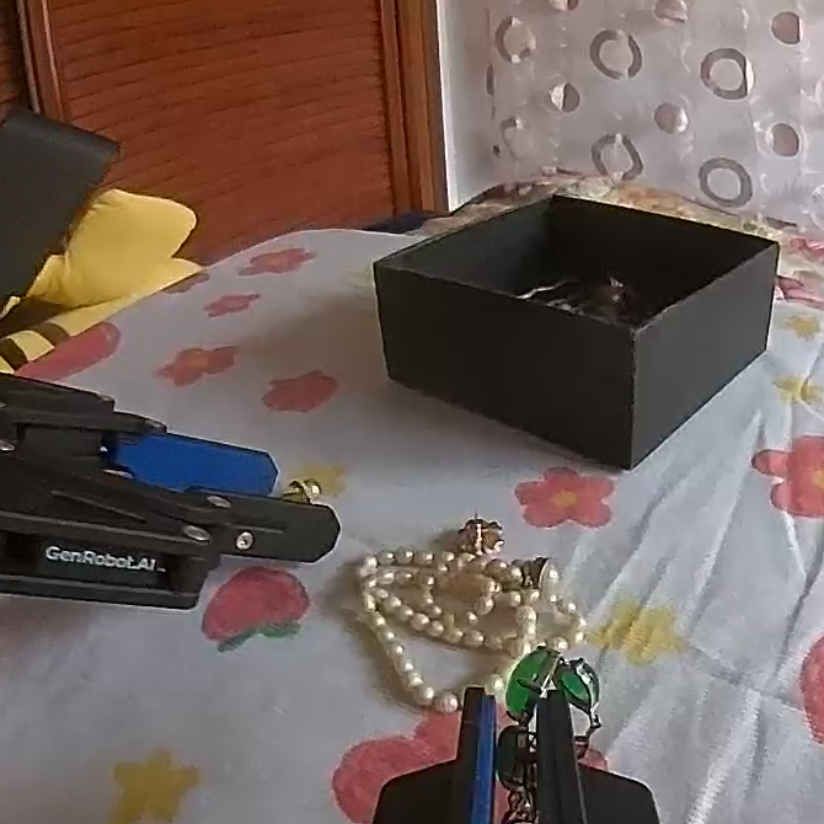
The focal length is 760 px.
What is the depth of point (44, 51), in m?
0.63
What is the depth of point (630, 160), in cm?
201.8
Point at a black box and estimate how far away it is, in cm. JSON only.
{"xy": [604, 388], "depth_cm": 25.5}
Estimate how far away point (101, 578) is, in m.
0.15
